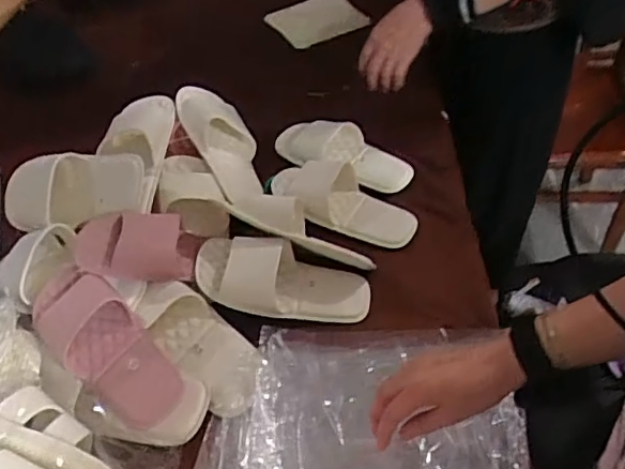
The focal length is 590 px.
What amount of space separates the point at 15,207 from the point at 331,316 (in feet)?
1.708

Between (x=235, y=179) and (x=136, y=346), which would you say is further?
(x=235, y=179)

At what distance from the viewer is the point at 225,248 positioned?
782 mm

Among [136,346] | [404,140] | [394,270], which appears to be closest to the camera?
[136,346]

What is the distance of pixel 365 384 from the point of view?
0.665 m

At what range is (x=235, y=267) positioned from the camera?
2.478 feet

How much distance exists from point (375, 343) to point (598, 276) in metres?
0.646

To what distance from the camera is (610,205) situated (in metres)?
1.589

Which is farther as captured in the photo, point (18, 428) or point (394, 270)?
point (394, 270)

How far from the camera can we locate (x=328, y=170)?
899 mm

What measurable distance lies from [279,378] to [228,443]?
0.089 m

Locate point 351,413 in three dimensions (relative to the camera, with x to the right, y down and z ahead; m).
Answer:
(0.043, 0.196, 0.648)

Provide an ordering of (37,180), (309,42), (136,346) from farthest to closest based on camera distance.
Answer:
(309,42) → (37,180) → (136,346)

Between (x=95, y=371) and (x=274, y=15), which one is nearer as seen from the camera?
(x=95, y=371)

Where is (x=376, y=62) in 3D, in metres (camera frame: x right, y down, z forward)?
(0.101, -0.271, 0.938)

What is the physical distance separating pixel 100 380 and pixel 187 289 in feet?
0.503

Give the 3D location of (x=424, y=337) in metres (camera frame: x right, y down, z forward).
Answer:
(0.133, 0.123, 0.706)

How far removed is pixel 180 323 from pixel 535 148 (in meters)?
0.937

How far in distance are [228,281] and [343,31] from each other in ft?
2.319

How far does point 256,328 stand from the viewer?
0.730 metres

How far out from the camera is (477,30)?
0.989 meters

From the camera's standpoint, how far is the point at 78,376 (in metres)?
0.671

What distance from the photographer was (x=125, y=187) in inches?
33.60
